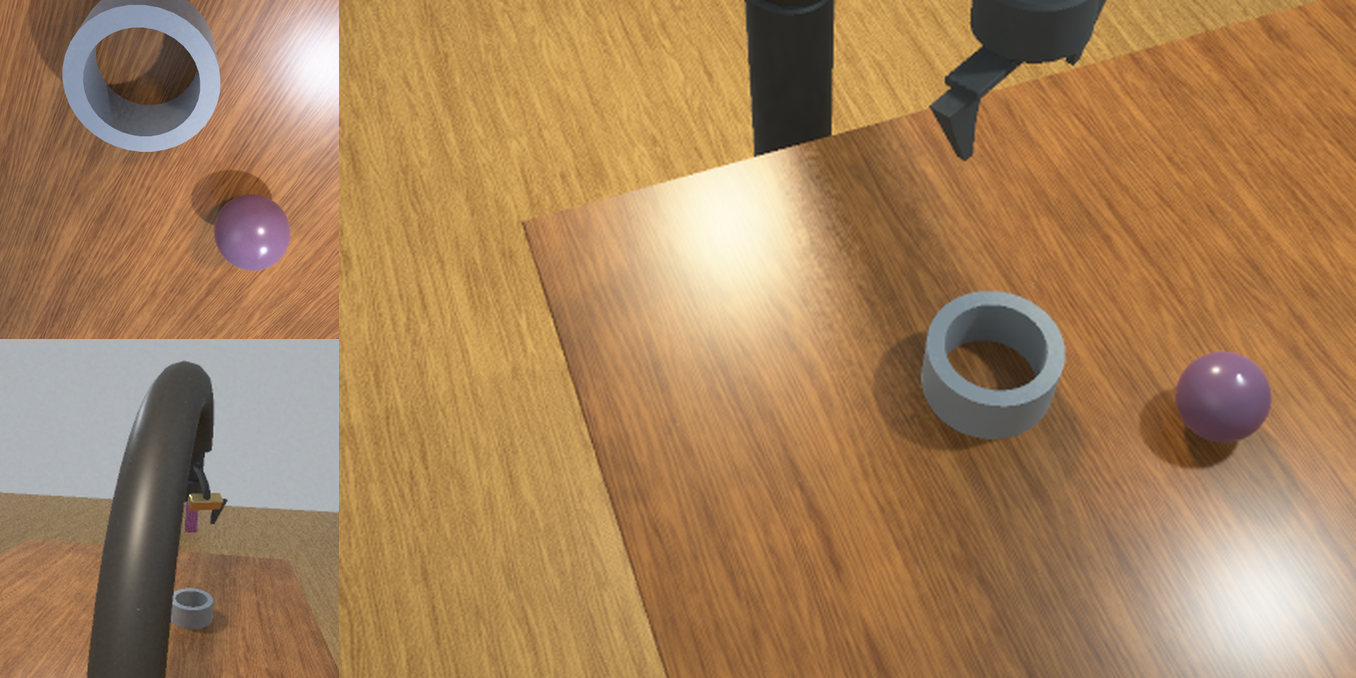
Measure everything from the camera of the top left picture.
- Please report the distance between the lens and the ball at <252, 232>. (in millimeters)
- 332 mm
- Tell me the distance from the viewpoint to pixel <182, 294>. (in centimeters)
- 47.1 cm
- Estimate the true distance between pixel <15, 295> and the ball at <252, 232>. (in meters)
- 0.298 m
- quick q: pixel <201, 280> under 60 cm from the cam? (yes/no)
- Yes
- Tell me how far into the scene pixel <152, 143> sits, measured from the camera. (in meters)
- 0.296 m
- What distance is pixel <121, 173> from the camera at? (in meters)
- 0.372 m
